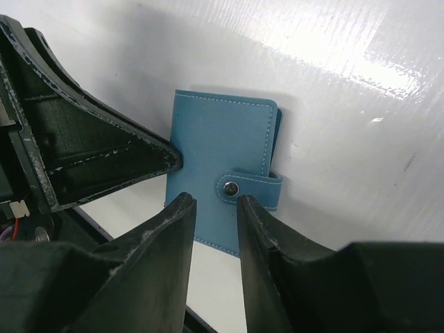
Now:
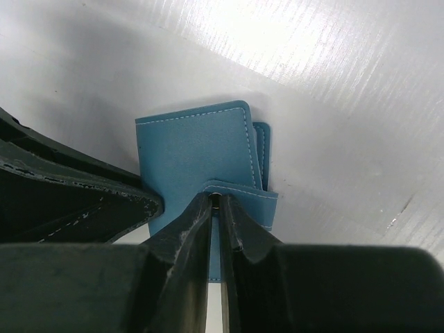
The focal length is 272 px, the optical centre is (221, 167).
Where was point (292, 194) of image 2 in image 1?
[299, 154]
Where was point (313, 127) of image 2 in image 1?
[317, 90]
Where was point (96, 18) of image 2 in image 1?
[150, 14]
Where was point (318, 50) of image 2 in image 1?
[320, 22]
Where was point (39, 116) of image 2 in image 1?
[106, 92]
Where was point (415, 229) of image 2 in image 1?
[421, 191]
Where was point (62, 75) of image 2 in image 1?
[123, 59]
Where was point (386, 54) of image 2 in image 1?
[382, 19]
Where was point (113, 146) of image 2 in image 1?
[155, 114]
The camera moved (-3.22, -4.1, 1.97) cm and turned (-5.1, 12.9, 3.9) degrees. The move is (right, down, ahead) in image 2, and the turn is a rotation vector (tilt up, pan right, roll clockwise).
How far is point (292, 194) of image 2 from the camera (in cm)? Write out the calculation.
In image 1: (299, 154)
Lens distortion: small
Corrected for the turn = (299, 154) rotated by (5.1, -12.9, -3.9) degrees = (234, 127)
Parallax in y = 127 - 194 = -67 px
Pixels from centre = 127 - 167 = -40 px
Depth = (focal length · move down - pixels from centre · move ahead) / parallax = (272 · (-4.1) - (-40) · 1.97) / (-67) = (-1115.2 - (-78.8)) / (-67) = -1036.4 / (-67) = 15.5 cm
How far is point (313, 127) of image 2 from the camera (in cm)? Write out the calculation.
In image 1: (317, 90)
Lens distortion: small
Corrected for the turn = (317, 90) rotated by (5.1, -12.9, -3.9) degrees = (248, 63)
Parallax in x = 248 - 313 = -65 px
Pixels from centre = 248 - 221 = 27 px
Depth = (focal length · move right - pixels from centre · move ahead) / parallax = (272 · (-3.22) - 27 · 1.97) / (-65) = (-875.84 - 53.19) / (-65) = -929.03 / (-65) = 14.3 cm
